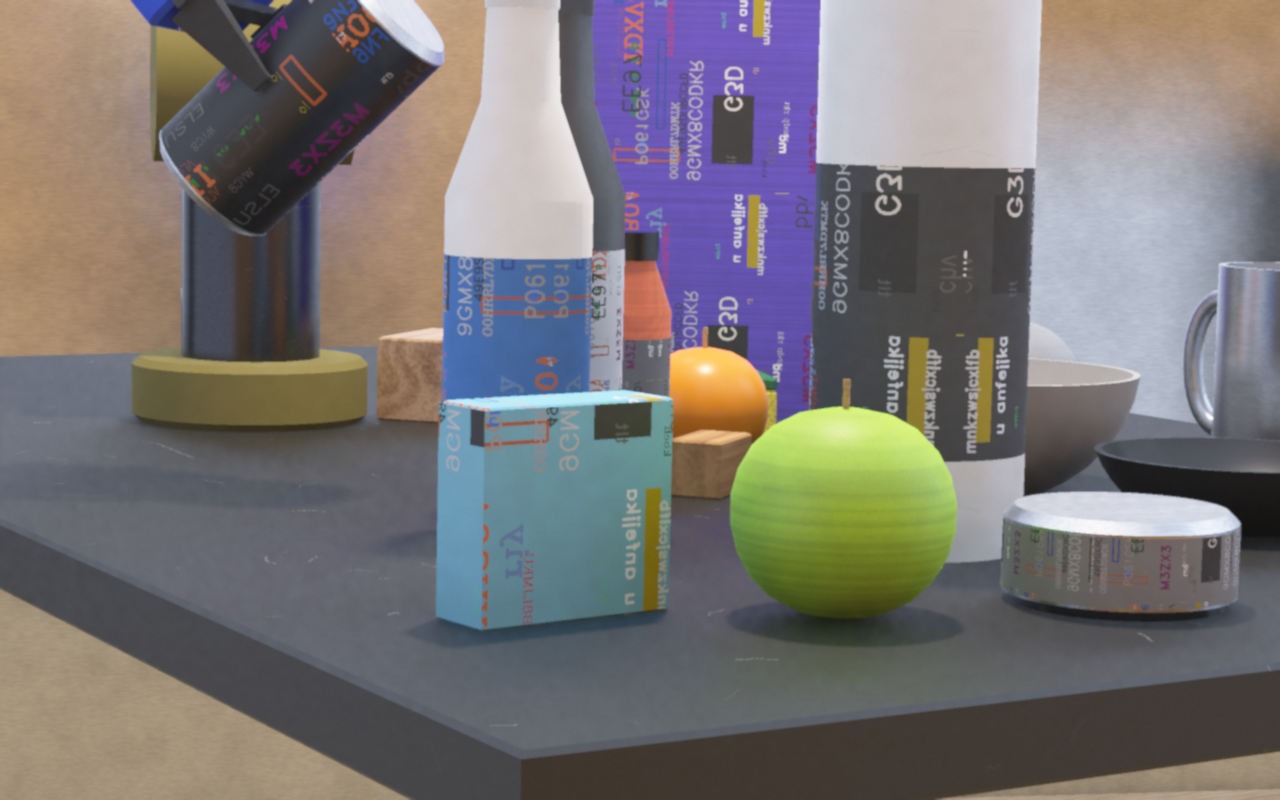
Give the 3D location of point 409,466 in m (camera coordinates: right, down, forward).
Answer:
(-0.112, 0.032, 1.315)

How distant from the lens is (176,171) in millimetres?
1193

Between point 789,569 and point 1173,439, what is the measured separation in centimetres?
37.1

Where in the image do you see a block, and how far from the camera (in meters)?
(707, 463), 1.223 meters

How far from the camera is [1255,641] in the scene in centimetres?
91.5

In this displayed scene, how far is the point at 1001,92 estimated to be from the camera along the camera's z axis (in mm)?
1052

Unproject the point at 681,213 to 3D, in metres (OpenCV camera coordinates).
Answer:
(0.023, -0.103, 1.498)

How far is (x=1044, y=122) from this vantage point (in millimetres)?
3803

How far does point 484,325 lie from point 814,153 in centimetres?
46.1

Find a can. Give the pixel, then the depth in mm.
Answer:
(300, 109), 1178 mm

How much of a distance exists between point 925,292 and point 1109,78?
112.07 inches

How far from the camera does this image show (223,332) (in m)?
1.459

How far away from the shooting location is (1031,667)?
2.833ft

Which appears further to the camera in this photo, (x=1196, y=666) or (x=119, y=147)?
(x=119, y=147)

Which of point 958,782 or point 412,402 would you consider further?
point 412,402

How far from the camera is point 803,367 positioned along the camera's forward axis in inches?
59.28

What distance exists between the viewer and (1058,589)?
0.951 m

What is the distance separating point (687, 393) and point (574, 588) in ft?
1.272

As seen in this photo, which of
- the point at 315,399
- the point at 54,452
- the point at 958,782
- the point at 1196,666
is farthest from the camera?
the point at 315,399
